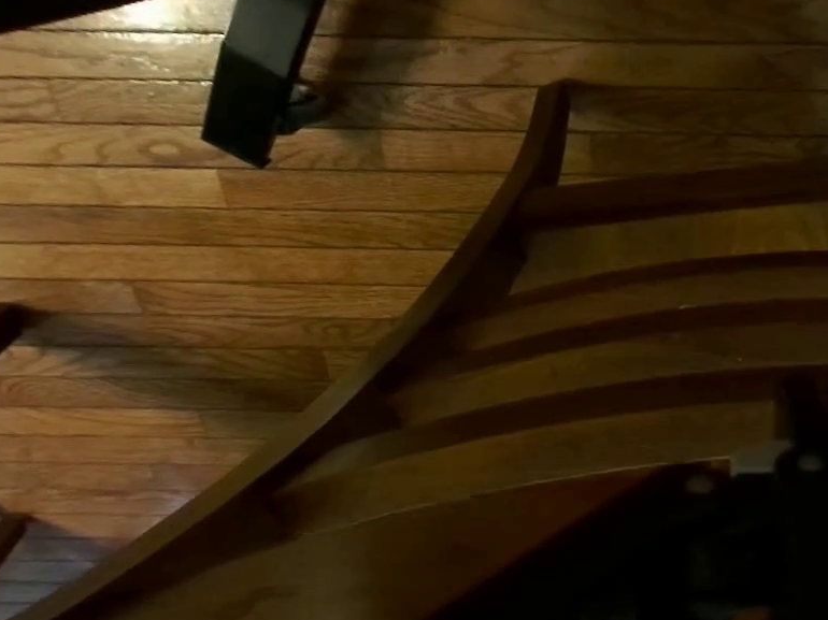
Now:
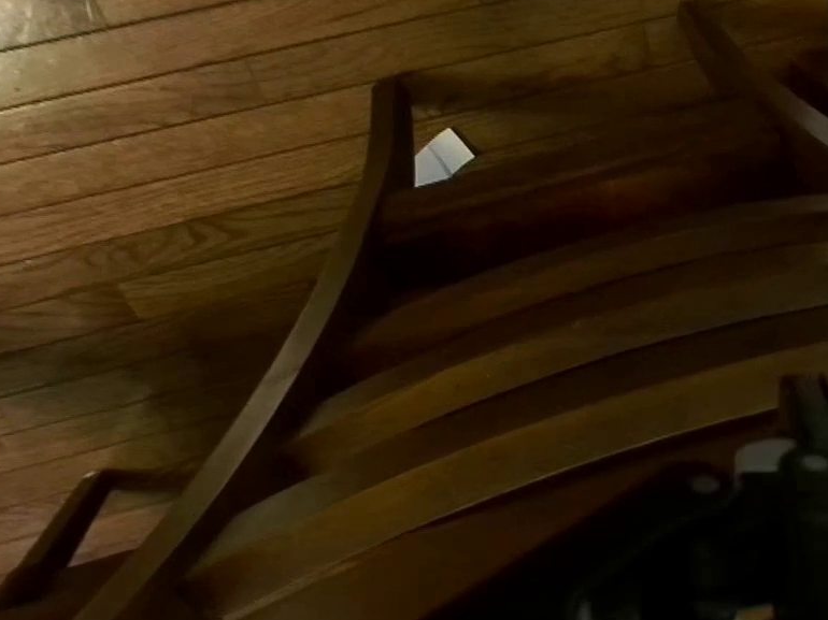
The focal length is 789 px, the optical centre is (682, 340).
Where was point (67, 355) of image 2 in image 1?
[265, 391]
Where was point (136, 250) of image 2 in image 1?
[346, 330]
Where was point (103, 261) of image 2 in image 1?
[318, 332]
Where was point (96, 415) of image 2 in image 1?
[270, 440]
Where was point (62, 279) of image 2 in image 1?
[283, 337]
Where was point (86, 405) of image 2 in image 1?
[266, 431]
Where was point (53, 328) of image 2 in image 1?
[262, 370]
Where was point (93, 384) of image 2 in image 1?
[276, 417]
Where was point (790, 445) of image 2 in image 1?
on the gripper
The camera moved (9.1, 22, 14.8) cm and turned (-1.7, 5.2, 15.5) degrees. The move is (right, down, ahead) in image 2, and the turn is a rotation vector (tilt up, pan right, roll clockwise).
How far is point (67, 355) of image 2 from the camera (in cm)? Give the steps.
Same point in image 1: (265, 391)
Lens distortion: small
Without the rotation = (265, 391) rotated by (1.7, -5.2, -15.5) degrees = (199, 495)
Disparity in y = 495 - 355 = 140 px
Pixels from centre = 495 - 340 = 155 px
Depth = (focal length * move down - pixels from centre * move ahead) / disparity = (789 * 22 - 155 * 14.8) / 140 = (17358 - 2294) / 140 = 15064 / 140 = 107.6 cm
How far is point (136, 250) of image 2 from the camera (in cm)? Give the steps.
Same point in image 1: (346, 330)
Lens distortion: small
Without the rotation = (346, 330) rotated by (1.7, -5.2, -15.5) degrees = (266, 410)
Disparity in y = 410 - 250 = 160 px
Pixels from centre = 410 - 340 = 70 px
Depth = (focal length * move down - pixels from centre * move ahead) / disparity = (789 * 22 - 70 * 14.8) / 160 = (17358 - 1036) / 160 = 16322 / 160 = 102.0 cm
